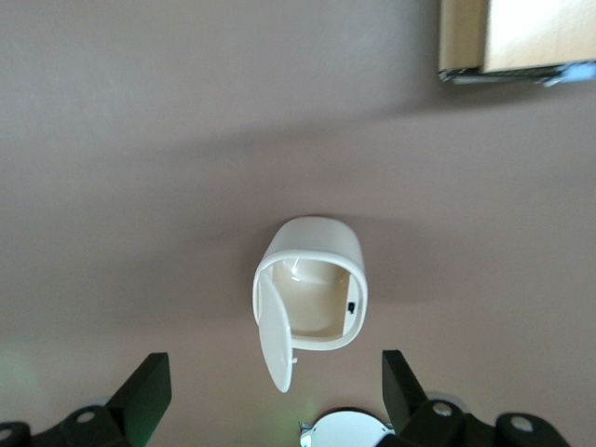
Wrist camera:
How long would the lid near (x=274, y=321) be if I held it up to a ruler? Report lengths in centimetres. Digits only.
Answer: 12.8
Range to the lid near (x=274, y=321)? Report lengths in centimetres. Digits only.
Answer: 42.7
